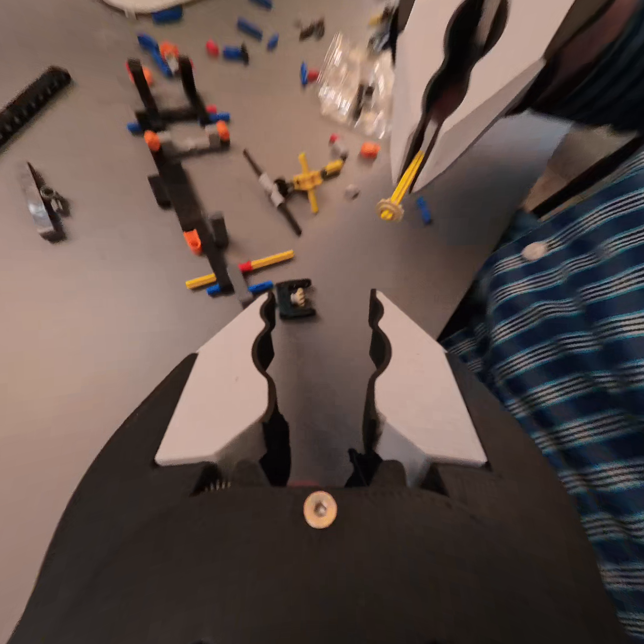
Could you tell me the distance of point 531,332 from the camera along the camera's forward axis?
156 millimetres

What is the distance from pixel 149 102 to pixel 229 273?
145 millimetres

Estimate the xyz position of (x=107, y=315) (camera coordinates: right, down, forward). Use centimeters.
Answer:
(-12.4, -0.4, 15.6)

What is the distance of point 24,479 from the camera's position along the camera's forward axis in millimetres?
128

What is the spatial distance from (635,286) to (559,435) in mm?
81

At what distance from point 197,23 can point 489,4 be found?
0.812ft

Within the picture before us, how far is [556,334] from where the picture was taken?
14.4 cm

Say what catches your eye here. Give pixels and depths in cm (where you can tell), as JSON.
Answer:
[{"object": "long black beam assembly", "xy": [188, 202], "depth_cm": 18.0}, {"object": "red bush", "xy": [246, 266], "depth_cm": 17.6}, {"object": "clear parts bag", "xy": [352, 87]}, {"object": "black axle", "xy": [289, 219], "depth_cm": 19.5}, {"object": "black toothed beam", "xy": [31, 101], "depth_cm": 17.7}]

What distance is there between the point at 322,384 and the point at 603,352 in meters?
0.140

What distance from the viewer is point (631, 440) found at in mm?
121

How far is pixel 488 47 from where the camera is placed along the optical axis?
4.59 inches

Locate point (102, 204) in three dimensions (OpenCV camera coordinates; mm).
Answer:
(-142, -76, 175)

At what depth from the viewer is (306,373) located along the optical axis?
0.171m

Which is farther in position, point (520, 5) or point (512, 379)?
point (512, 379)

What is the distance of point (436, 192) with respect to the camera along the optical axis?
9.57 inches

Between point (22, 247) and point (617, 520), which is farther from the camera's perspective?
point (22, 247)

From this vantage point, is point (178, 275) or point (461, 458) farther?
point (178, 275)

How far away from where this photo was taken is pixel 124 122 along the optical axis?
0.196m
